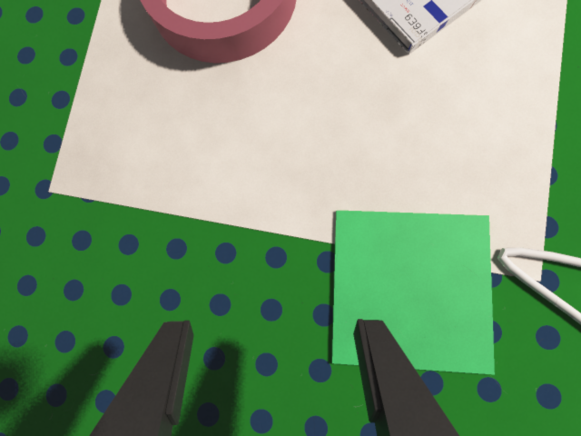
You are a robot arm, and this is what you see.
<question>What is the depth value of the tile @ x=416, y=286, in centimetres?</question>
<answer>It's 20.2 cm away.</answer>
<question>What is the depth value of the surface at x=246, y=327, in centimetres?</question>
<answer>It's 20.5 cm away.</answer>
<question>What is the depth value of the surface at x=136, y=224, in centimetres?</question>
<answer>It's 21.7 cm away.</answer>
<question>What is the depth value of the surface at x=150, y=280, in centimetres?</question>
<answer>It's 21.1 cm away.</answer>
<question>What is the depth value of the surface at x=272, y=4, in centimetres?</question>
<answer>It's 20.6 cm away.</answer>
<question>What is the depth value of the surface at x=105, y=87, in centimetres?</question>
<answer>It's 23.0 cm away.</answer>
